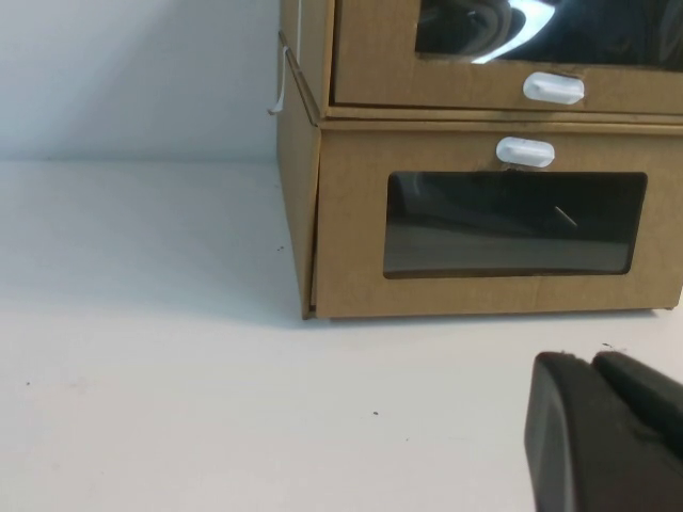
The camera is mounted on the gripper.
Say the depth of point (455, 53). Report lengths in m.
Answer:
0.375 m
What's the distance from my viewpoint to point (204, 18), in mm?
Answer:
626 mm
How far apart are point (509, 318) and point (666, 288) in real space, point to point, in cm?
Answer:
11.6 cm
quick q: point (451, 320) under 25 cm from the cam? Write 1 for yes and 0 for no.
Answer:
0
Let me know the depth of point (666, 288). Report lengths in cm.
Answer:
47.1 cm
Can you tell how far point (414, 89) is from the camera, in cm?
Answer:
37.6 cm
